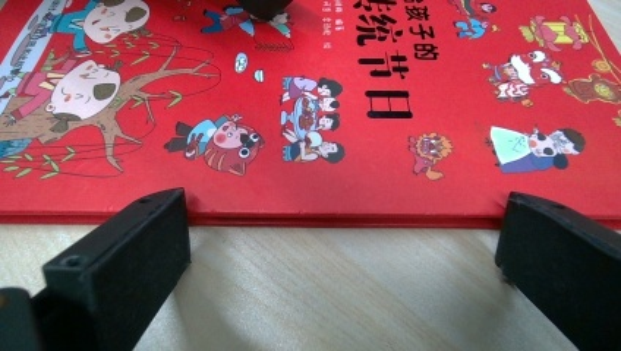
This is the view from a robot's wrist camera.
1. How far into the scene is pixel (277, 255), counting from the camera? Use m. Digits only.
0.097
2. From the camera, how far is pixel (217, 268)? Use m. Digits only.
0.095
3. How far does the camera sit from pixel (356, 335)? Use m. Digits only.
0.086
